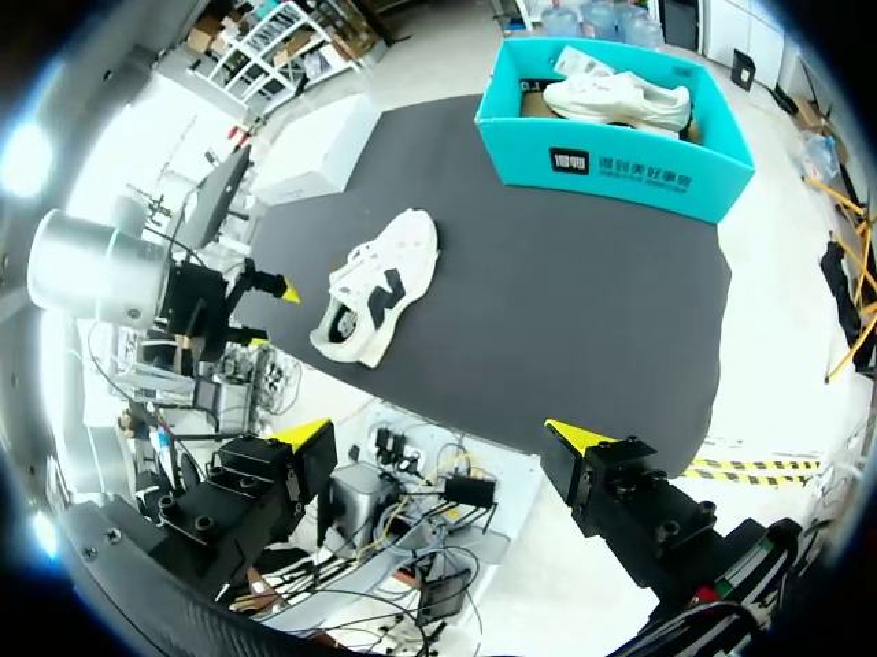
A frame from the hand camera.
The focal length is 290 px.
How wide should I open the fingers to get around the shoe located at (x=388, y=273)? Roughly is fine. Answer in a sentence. That'd be about 0.12 meters.
